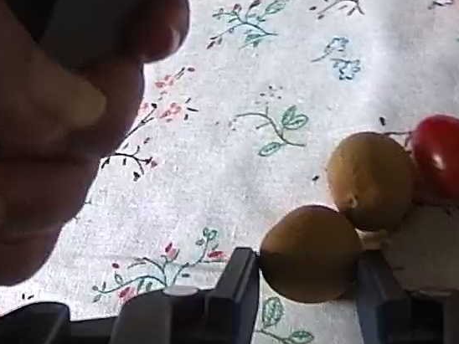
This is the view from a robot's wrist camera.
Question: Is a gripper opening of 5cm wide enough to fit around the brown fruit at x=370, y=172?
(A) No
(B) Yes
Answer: (B) Yes

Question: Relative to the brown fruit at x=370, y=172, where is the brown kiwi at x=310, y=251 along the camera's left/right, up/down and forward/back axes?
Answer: 1.7cm left, 1.5cm down, 3.5cm back.

